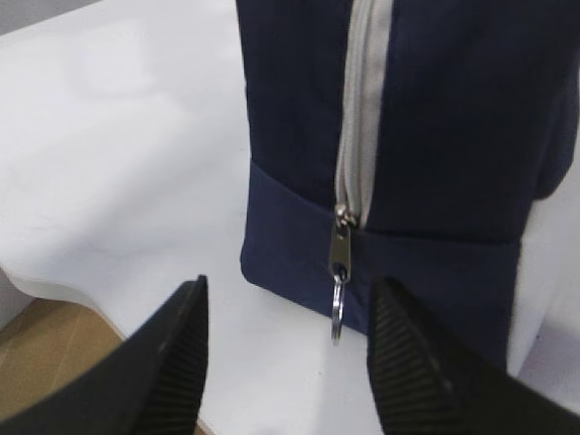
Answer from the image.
Q1. Need depth of the point at (x=388, y=321) from the camera. Give it in centimetres. No need to be exact. Digits only.
A1. 10

Q2. How much distance separates the camera from the point at (x=92, y=196) (centimetres)? No need to be exact. Digits only.
A2. 35

Q3. Quick one: depth of the point at (x=484, y=277) (centimetres)? No need to be exact. Digits only.
A3. 17

Q4. How far does the camera sit from the point at (x=151, y=213) (centimetres)? No need to be exact. Digits only.
A4. 33

